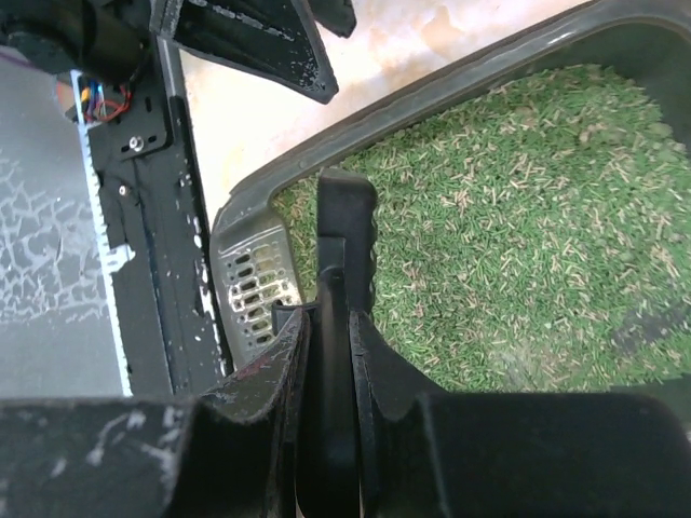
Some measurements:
(1) Measure the point at [622, 269] to the point at [303, 144], straight line.
[1] 44.3 cm
[2] 23.8 cm
[3] 12.7 cm
Solution: [2]
(2) Which of the point at [162, 322] or the point at [561, 215] is the shorter distance from the camera?
[1] the point at [162, 322]
[2] the point at [561, 215]
Solution: [2]
(3) From where this photo was taken, how far away is the point at [317, 491]?
[1] 3.7 cm
[2] 1.7 cm
[3] 17.8 cm
[4] 8.2 cm
Solution: [4]
(4) Depth of the point at [303, 144] from the viewer?
[1] 29.5 cm
[2] 59.8 cm
[3] 14.6 cm
Solution: [1]
